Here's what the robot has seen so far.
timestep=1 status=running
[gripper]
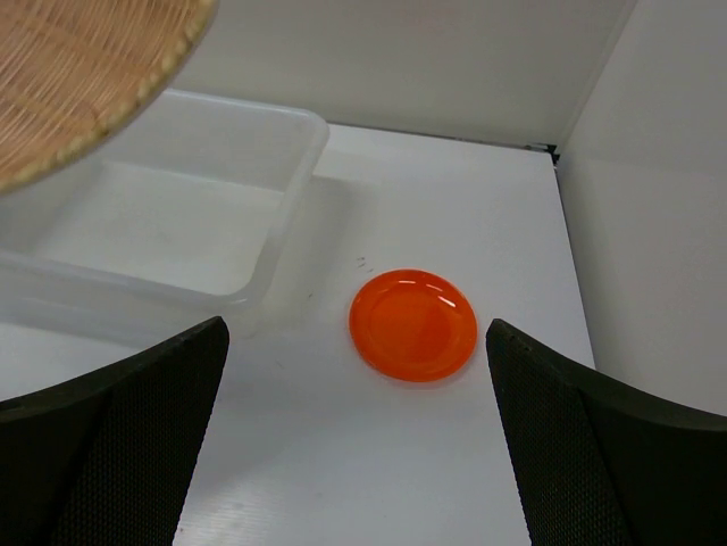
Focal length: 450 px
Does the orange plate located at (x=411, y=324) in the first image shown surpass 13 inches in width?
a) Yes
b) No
b
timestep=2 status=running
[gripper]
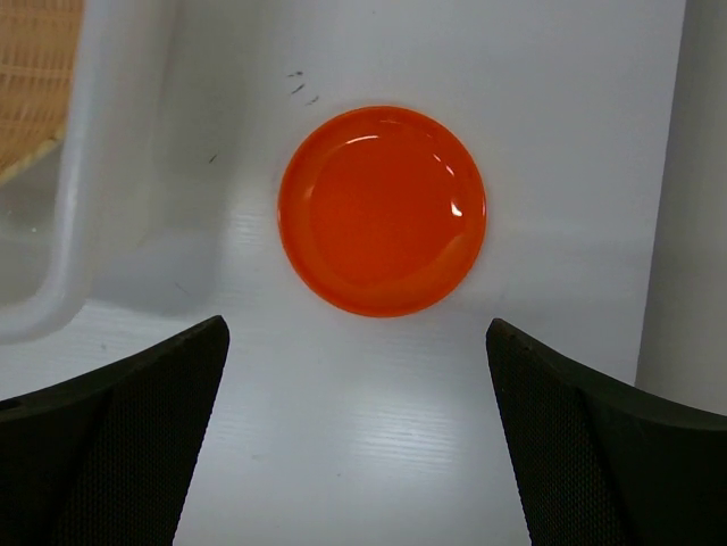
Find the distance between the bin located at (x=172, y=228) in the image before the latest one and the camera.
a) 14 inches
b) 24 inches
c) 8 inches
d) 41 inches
b
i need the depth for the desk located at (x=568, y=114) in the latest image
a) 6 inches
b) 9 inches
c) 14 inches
c
